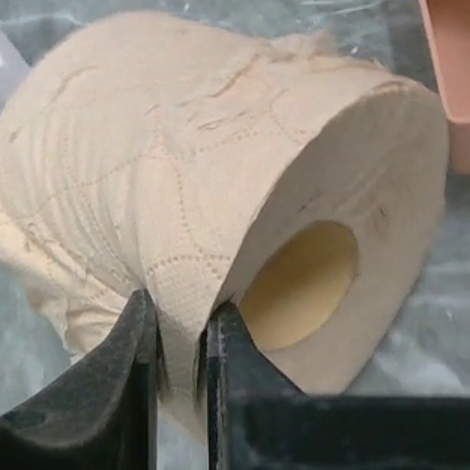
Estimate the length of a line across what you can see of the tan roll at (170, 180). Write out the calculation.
Actual size ≈ 14.3 cm
Endpoints: (15, 91), (396, 311)
Apparent size = √((396 - 15)² + (311 - 91)²) = 440 px
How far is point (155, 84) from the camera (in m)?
0.155
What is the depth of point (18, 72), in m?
0.300
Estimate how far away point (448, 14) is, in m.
0.244
